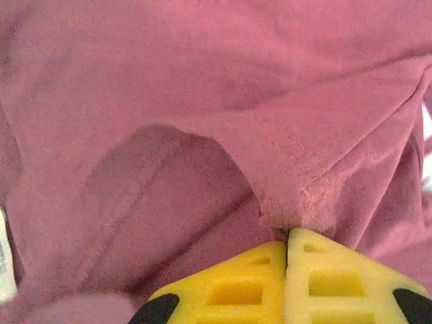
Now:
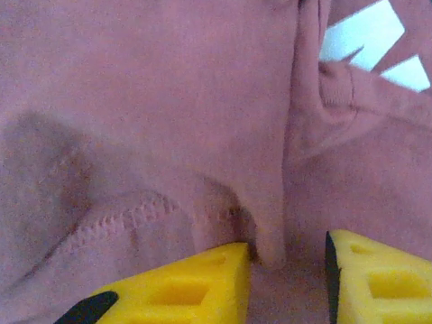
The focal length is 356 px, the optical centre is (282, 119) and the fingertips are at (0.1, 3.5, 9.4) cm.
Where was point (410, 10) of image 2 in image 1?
out of view
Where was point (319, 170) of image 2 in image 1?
[407, 254]
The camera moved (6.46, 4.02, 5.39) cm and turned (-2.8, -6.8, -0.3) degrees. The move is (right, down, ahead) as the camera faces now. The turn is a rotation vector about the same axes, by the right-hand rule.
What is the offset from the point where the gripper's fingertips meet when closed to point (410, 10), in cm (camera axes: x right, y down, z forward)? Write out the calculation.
In image 1: out of view, so can't triangulate
Depth ≈ 10.1 cm
Right of the camera = (x − centre x) × depth ÷ focal length = (410 − 282) × 10.1 ÷ 356 = 3.6 cm
Down from the camera = (y − centre y) × depth ÷ focal length = (10 − 119) × 10.1 ÷ 356 = -3.1 cm
From the fingertips = (right, down, depth) − fingertips = (3.6, -3.1, 10.1) − (0.1, 3.5, 9.4) = (3.5, -6.6, 0.7) cm
Would the fingertips close on that exact spot? no
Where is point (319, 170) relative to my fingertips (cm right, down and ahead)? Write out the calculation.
In image 1: (407, 254)
Lens distortion: small
With the camera's turn undone = (407, 254) rotated by (2.8, 6.8, 0.3) degrees = (453, 241)
Disparity in x = 453 − 319 = 134 px
Pixels from centre = 453 − 282 = 171 px
Depth = (focal length × move right − pixels from centre × move ahead) ÷ disparity = (356 × 6.46 − 171 × 5.39) ÷ 134 = (2299.76 − 921.69) ÷ 134 = 1378.07 ÷ 134 = 10.3 cm
Right of the camera = (x − centre x) × depth ÷ focal length = (319 − 282) × 10.3 ÷ 356 = 1.1 cm
Down from the camera = (y − centre y) × depth ÷ focal length = (170 − 119) × 10.3 ÷ 356 = 1.5 cm
From the fingertips = (right, down, depth) − fingertips = (1.1, 1.5, 10.3) − (0.1, 3.5, 9.4) = (1.0, -2.0, 0.9) cm
Would the fingertips close on that exact spot? no
